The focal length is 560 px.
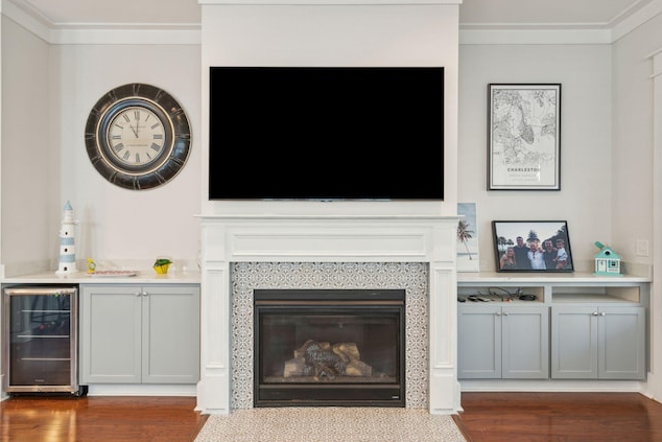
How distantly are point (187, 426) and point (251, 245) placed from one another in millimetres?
1180

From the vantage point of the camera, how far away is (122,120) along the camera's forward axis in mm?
4416

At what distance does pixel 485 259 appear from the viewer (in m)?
4.45

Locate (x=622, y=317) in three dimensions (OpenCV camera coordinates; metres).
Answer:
(2.09, 0.69, 4.01)

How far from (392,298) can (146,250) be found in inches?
79.6

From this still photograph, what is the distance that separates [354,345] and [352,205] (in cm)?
95

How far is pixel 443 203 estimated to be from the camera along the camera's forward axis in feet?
12.0

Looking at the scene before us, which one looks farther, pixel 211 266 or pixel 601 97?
pixel 601 97

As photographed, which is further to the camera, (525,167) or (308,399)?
(525,167)

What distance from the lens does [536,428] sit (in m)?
3.39

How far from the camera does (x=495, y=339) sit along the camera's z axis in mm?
4026

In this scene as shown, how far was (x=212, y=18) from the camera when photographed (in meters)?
3.64

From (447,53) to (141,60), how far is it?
2387mm

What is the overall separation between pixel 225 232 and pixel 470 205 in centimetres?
198

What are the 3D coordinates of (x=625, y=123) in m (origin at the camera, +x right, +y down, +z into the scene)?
(2.23, -0.73, 4.23)

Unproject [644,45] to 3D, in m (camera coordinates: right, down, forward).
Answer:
(2.24, -1.25, 3.99)

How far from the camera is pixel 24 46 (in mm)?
4092

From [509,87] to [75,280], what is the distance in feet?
11.6

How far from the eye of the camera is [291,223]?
142 inches

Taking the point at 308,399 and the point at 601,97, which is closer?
the point at 308,399

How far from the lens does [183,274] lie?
4.28 m
